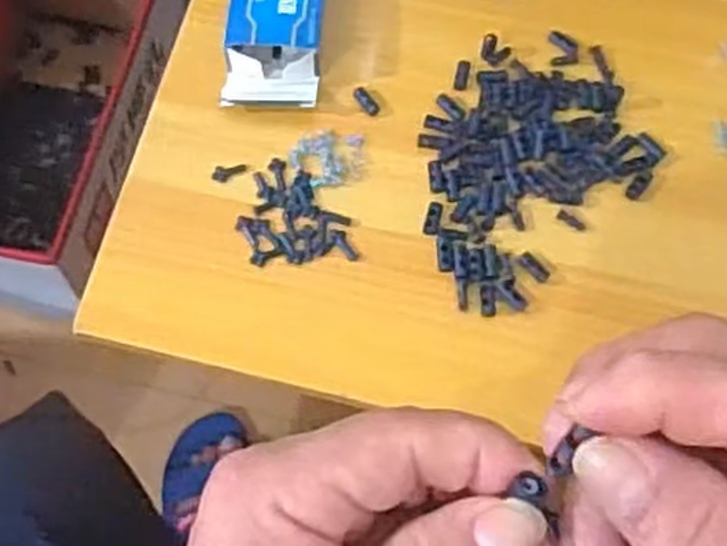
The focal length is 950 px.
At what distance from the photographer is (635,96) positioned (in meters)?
0.564

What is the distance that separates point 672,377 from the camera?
8.53 inches

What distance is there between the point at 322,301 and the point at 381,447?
282 millimetres

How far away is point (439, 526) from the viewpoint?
243 millimetres

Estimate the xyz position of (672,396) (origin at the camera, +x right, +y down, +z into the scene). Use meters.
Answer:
(0.066, 0.026, 0.217)

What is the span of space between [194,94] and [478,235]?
0.611 ft

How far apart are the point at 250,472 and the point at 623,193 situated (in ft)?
1.189

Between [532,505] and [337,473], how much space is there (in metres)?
0.048

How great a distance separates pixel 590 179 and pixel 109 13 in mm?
775

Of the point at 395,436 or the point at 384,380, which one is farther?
the point at 384,380

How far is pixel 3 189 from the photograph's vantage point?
109.3 cm

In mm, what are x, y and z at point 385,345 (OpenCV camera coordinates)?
(10, 36, 508)

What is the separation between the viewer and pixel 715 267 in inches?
20.84

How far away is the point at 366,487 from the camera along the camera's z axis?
0.774 ft

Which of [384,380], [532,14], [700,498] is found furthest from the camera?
[532,14]

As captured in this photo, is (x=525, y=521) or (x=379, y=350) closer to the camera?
(x=525, y=521)

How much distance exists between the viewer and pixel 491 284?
518 mm

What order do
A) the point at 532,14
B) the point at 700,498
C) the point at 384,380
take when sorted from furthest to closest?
the point at 532,14 > the point at 384,380 > the point at 700,498

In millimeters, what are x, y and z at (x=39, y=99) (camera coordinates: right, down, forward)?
(-396, -210, 1115)

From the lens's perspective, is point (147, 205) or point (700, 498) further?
point (147, 205)

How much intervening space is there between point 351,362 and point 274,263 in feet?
0.228

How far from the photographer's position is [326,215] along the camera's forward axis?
0.534 metres

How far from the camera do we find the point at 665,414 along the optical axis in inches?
8.57
